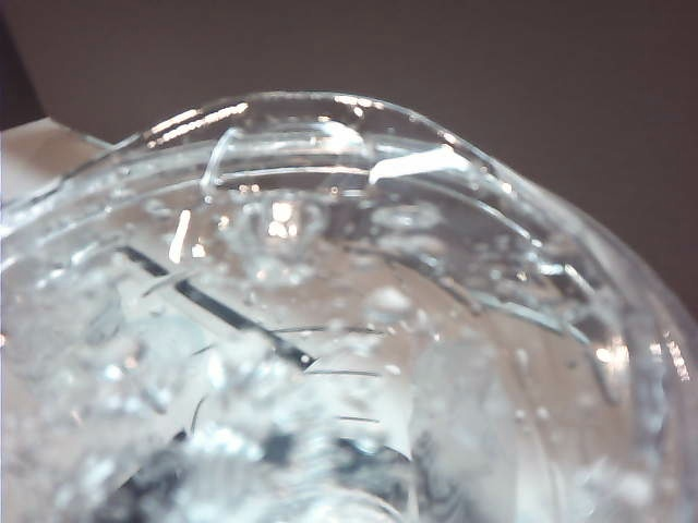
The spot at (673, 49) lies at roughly 226 mm from the camera.
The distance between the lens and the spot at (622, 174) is 272 mm.
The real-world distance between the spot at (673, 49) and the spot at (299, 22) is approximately 246 mm.
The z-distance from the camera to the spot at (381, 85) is 348 mm.
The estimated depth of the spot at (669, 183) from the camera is 259 mm.
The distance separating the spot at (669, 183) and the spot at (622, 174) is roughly 23 mm.
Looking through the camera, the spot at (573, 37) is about 251 mm away.
